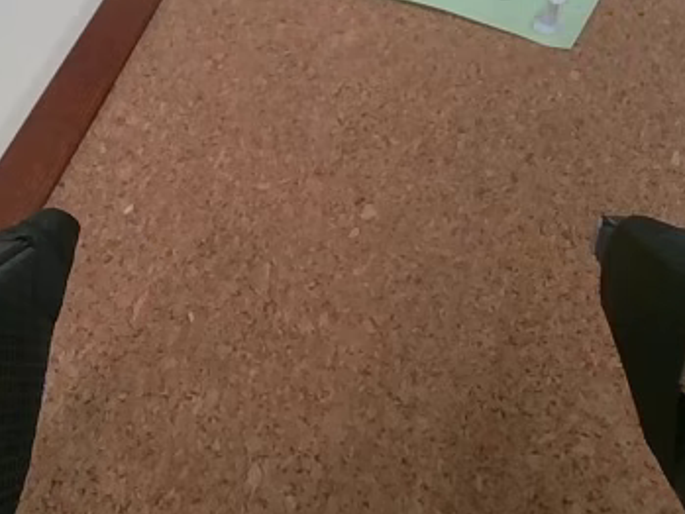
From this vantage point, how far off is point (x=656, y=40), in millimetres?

The depth is 223 millimetres.

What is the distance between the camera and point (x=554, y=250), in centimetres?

I'd estimate 18.0 centimetres.

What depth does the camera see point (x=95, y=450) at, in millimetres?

Close to 152 millimetres.

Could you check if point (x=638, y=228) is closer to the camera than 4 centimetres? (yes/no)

No

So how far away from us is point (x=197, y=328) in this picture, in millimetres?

Looks like 168 millimetres.

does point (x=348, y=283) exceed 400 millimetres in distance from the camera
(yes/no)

No

